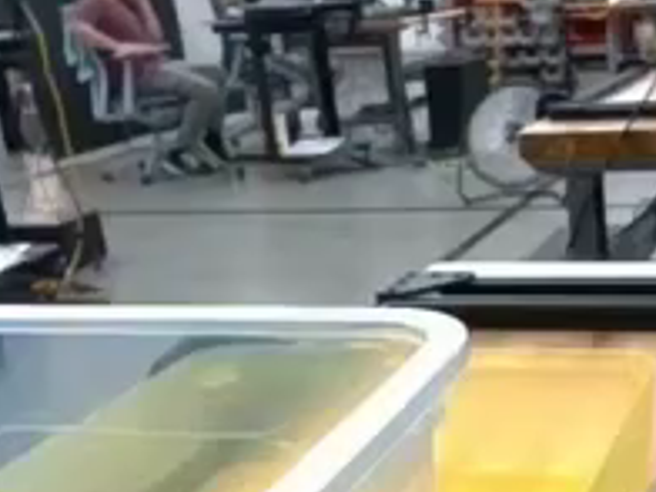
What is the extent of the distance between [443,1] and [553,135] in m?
3.256

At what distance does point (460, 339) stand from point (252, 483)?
0.359ft

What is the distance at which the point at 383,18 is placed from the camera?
17.565 ft

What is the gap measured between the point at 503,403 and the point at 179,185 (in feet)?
17.135

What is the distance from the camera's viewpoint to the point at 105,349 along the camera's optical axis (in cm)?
40.9

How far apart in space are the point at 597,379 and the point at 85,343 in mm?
265

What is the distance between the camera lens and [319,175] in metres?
5.778

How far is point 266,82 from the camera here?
17.947 ft

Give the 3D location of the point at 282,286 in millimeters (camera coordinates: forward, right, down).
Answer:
(4149, -148, 152)

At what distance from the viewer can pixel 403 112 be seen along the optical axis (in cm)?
545.8

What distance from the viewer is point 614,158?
78.29 inches

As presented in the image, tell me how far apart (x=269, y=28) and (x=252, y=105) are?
440 mm

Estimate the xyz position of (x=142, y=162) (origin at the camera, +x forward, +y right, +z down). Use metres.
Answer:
(5.626, -0.831, -0.377)

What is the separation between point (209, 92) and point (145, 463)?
512.7 centimetres

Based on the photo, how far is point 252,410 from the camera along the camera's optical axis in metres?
0.390

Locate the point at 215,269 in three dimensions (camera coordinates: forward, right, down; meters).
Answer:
(4.498, -0.409, 0.101)

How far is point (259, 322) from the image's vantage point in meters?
0.382

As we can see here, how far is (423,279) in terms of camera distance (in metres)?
0.939
